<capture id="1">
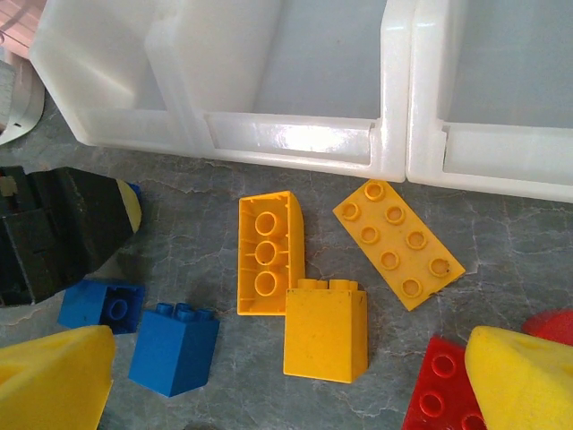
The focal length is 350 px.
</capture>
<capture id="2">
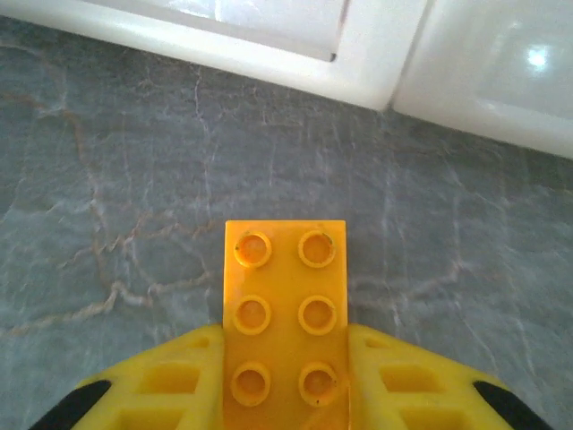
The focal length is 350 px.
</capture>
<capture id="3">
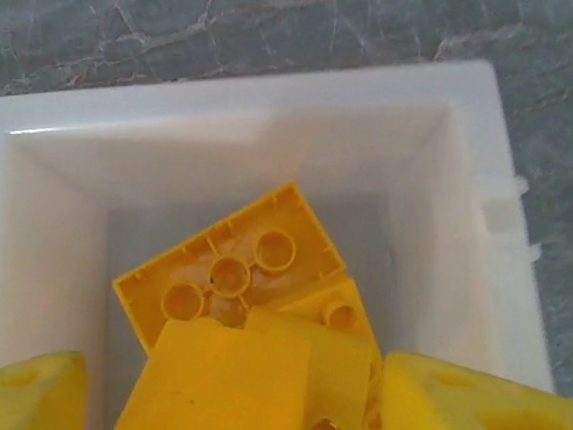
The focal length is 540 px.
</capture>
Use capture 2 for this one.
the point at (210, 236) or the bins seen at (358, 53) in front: The bins seen at (358, 53).
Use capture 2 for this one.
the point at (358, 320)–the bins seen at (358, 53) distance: 0.074 m.
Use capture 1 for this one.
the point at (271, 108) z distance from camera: 0.228 m.
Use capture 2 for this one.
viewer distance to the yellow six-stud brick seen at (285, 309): 0.085 m.
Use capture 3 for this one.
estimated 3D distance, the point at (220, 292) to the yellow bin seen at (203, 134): 0.060 m.
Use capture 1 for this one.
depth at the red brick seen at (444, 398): 0.139 m.
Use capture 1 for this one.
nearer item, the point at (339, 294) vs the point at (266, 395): The point at (339, 294).
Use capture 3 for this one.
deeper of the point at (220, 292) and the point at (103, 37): The point at (103, 37).
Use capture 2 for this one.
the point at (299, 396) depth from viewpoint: 0.083 m.
